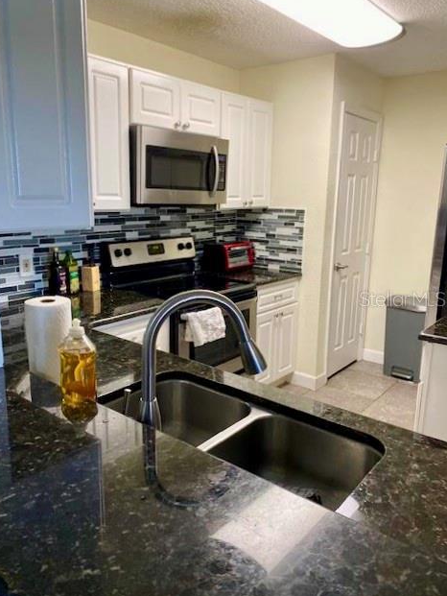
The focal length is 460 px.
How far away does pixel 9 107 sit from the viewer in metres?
1.20

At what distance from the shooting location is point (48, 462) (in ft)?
2.86

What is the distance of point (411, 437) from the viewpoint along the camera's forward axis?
1082mm

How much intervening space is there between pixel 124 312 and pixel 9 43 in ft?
4.32

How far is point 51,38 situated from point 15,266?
150cm

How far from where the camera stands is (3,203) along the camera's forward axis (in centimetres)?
123

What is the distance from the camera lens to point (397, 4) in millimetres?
2304

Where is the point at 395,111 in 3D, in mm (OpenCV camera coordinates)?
(1441, -1557, 3868)

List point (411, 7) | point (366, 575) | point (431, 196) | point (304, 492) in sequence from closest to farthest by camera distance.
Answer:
point (366, 575)
point (304, 492)
point (411, 7)
point (431, 196)

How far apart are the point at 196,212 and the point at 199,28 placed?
1241 millimetres

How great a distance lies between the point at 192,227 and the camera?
11.5 feet

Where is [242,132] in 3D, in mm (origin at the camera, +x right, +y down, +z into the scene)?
(133, -1178, 3296)

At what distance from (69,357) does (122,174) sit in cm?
169

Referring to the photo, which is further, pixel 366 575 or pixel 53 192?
pixel 53 192

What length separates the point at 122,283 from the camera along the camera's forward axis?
294cm

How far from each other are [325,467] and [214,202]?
2.20 meters

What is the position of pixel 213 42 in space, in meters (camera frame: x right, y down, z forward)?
(-0.06, -1.62, 2.93)

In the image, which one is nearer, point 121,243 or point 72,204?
point 72,204

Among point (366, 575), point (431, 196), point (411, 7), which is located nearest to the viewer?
point (366, 575)

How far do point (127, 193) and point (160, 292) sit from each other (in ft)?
2.06

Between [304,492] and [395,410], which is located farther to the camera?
[395,410]

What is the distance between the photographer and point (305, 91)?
3.32m

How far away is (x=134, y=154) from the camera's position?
2.58 metres
